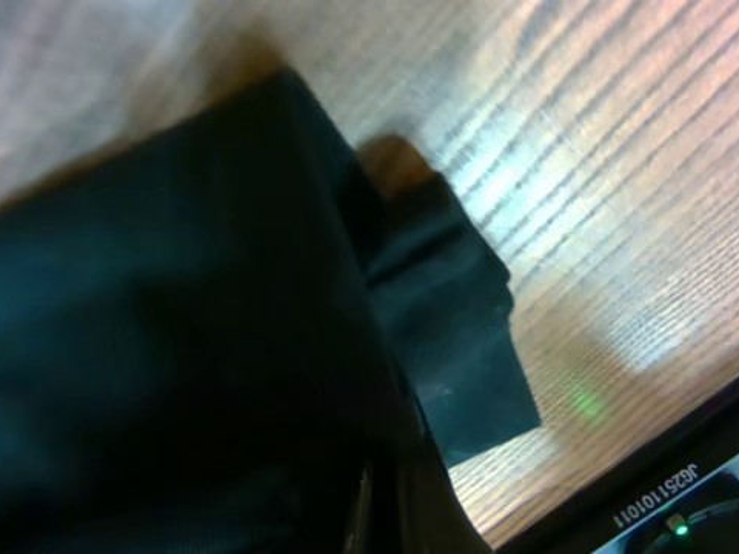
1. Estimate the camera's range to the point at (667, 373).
0.216 metres
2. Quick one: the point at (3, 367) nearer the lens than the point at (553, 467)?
Yes
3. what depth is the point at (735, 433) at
0.219 metres
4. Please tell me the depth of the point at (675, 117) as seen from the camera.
0.151 metres
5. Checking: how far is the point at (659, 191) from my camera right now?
0.165 metres
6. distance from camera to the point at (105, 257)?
0.131 metres
